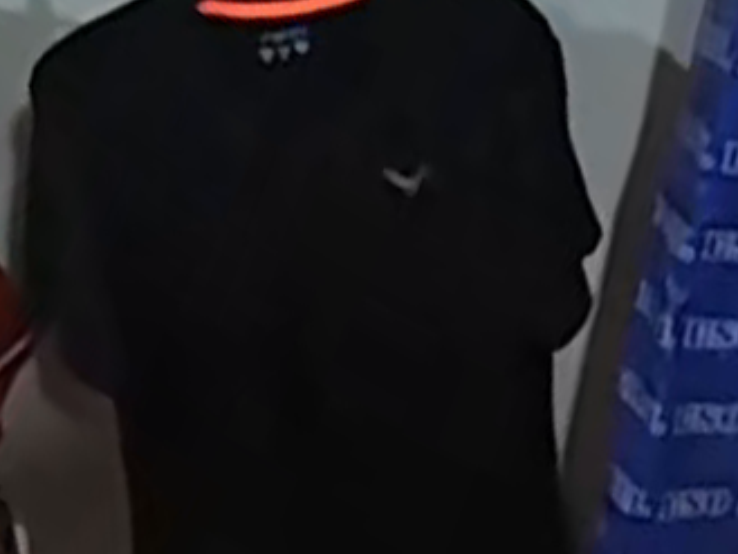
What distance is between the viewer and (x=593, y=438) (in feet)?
5.383

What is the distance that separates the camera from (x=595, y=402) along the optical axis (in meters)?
1.633

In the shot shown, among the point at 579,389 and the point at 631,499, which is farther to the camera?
the point at 579,389

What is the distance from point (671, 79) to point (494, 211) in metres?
0.238

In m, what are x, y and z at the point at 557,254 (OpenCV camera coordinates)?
(0.166, -0.020, 1.517)

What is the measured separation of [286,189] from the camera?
142.9cm

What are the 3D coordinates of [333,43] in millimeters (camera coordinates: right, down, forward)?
(-29, -187, 1381)

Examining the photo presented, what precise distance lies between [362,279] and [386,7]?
24.0 centimetres

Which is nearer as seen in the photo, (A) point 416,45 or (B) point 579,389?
(A) point 416,45

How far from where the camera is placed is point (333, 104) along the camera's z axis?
1403 mm

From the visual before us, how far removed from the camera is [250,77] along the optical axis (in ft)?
4.523

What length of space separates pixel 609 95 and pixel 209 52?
409mm

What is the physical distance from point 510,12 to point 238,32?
0.233 m

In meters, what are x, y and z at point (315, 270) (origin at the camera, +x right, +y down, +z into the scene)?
(-0.046, -0.006, 1.475)

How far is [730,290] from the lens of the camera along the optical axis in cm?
132.2

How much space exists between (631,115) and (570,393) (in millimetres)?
263

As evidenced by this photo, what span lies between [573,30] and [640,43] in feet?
0.214

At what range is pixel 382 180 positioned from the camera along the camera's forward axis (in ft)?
4.718

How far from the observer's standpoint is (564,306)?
59.51 inches

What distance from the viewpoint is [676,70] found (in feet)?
5.168
